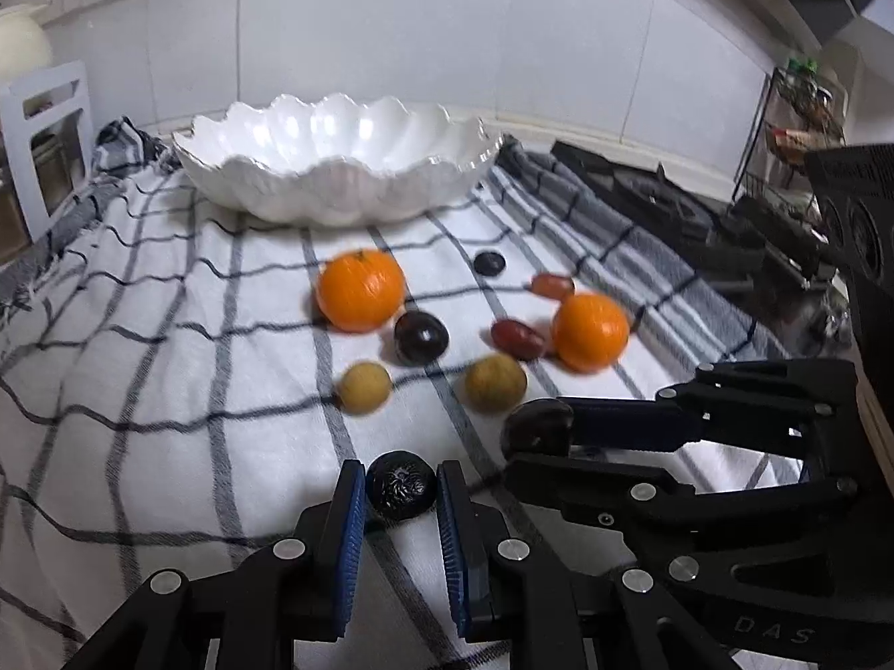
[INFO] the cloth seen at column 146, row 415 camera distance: 17 centimeters.
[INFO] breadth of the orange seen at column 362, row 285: 5 centimeters.
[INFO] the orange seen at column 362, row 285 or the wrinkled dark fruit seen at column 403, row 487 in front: The wrinkled dark fruit.
